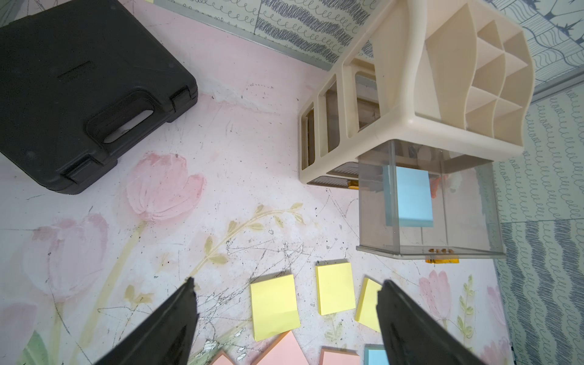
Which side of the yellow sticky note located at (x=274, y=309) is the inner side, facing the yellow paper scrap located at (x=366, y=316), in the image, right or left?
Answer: right
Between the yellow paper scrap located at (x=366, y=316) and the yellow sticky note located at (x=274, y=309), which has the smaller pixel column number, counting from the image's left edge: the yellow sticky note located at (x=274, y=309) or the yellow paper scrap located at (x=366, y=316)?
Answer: the yellow sticky note
